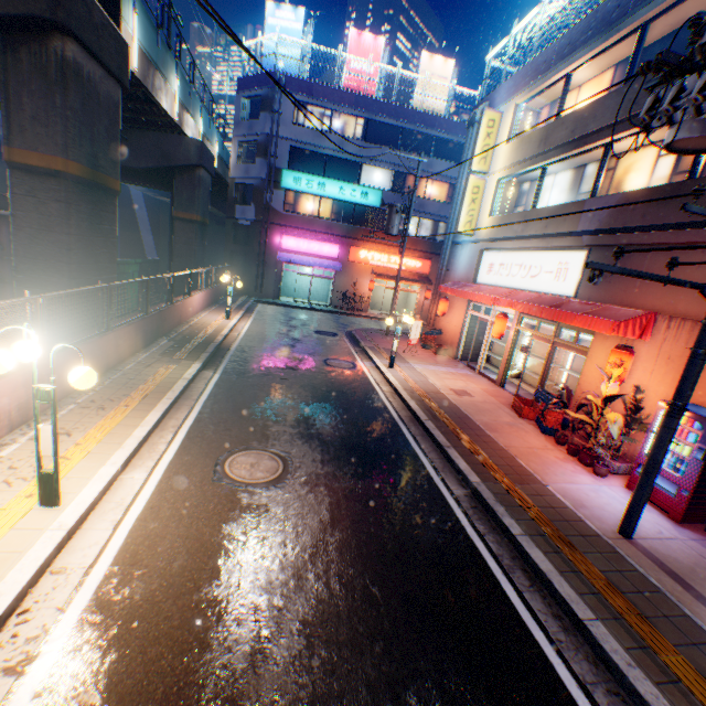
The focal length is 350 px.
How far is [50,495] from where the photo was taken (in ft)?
15.0

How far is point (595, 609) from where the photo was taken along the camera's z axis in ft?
14.7

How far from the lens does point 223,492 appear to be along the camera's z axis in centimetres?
575

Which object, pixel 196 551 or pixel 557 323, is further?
pixel 557 323

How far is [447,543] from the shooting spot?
5.47 m

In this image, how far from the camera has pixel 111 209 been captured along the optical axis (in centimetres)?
1159

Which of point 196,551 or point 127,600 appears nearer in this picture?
point 127,600

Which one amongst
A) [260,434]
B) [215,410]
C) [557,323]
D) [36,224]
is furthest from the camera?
[557,323]

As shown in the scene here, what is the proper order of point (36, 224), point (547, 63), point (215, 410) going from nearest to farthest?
point (215, 410), point (36, 224), point (547, 63)

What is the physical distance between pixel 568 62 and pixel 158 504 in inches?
686

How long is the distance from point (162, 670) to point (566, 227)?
45.0 ft

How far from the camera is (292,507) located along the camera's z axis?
18.6 feet

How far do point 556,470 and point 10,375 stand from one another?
35.1ft

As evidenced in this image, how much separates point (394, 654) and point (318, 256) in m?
27.6

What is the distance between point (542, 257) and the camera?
1262cm

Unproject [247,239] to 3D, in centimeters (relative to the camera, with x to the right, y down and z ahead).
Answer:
(-840, -902, 2816)

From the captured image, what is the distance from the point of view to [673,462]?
22.8ft

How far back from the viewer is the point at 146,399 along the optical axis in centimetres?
799

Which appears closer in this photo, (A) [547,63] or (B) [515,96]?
(A) [547,63]

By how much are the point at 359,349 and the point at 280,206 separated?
51.5ft

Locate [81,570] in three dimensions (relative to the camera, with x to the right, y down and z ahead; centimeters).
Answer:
(-313, 250, 406)

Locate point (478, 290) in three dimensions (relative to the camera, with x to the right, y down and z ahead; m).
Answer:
(5.40, -2.69, 15.23)

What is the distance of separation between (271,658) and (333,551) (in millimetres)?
1554
